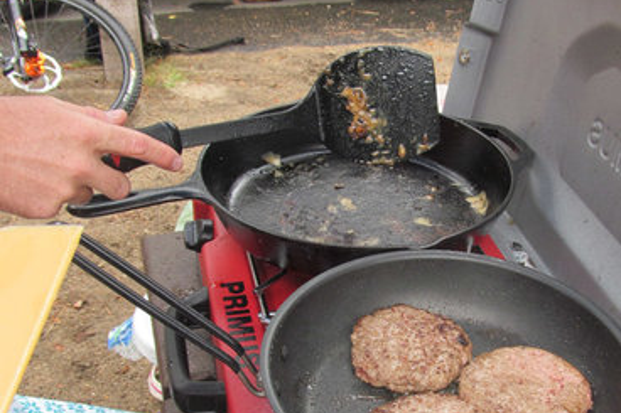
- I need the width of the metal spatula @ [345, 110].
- 8.5cm
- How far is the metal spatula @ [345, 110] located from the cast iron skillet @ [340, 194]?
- Just about 7.3cm.
